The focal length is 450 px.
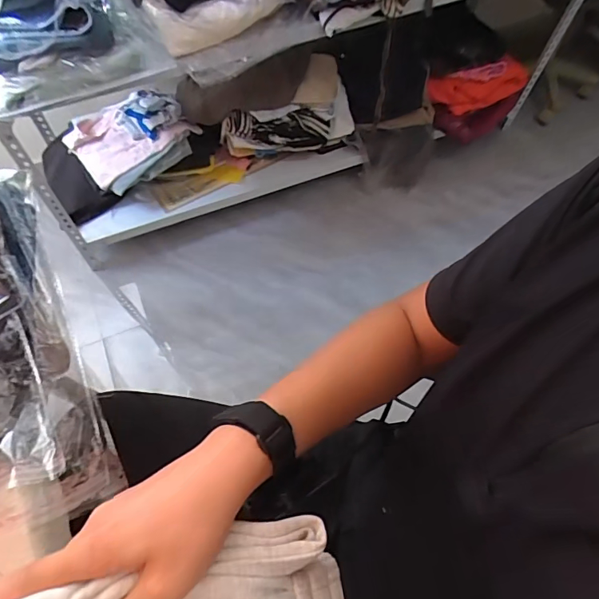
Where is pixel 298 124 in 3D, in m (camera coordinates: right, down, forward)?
(-0.004, -0.517, 1.319)

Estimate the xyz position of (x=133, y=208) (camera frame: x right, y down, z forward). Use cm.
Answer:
(-47.5, -26.2, 128.1)

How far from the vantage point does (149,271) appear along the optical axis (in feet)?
4.453

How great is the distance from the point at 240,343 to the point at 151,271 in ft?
1.173

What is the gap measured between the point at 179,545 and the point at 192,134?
1211 millimetres

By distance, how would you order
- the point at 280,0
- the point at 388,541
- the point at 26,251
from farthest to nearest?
the point at 280,0
the point at 26,251
the point at 388,541

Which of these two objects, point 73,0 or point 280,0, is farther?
point 280,0

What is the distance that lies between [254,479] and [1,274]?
0.304m

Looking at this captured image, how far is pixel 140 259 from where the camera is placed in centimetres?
135.2

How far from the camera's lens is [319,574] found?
33.0 cm

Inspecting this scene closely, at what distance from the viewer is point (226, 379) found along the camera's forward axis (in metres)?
1.283

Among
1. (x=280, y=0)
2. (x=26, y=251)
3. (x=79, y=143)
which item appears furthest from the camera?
(x=79, y=143)

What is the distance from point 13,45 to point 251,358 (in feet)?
2.903

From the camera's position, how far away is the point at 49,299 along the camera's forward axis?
1.478 feet

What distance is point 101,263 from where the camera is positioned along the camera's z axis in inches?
52.38

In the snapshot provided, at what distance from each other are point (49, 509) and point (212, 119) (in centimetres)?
115.2

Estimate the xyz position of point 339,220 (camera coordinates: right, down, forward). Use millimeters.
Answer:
(133, -262, 1476)

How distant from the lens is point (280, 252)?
4.612 ft

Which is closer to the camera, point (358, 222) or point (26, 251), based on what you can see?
point (26, 251)

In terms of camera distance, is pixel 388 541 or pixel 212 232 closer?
pixel 388 541

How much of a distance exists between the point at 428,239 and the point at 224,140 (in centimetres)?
72.6

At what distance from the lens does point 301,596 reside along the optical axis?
31.4 centimetres

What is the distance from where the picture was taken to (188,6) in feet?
2.977
